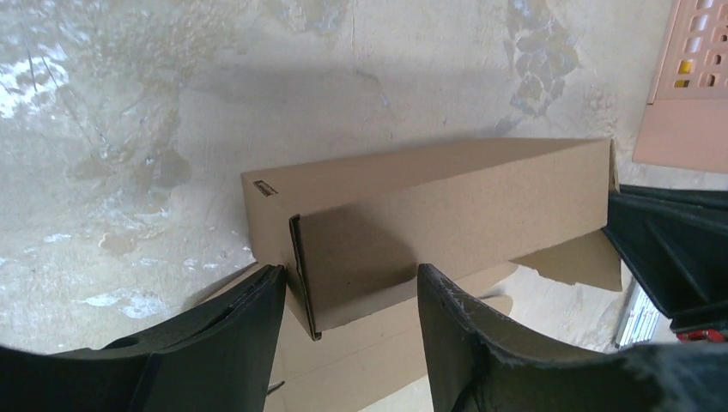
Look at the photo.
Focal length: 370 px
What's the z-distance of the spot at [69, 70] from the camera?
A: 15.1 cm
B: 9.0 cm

A

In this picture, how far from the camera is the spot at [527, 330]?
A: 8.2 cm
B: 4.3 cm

A

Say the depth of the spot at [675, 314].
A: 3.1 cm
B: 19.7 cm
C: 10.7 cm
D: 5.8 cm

B

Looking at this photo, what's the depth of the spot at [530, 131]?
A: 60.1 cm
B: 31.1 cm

B

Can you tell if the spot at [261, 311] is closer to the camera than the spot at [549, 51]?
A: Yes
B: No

A

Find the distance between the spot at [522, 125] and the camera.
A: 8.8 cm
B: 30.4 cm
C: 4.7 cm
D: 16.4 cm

B

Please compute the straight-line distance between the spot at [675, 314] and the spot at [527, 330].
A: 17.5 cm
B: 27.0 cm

A

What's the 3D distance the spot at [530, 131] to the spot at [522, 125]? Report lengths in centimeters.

1.3 cm

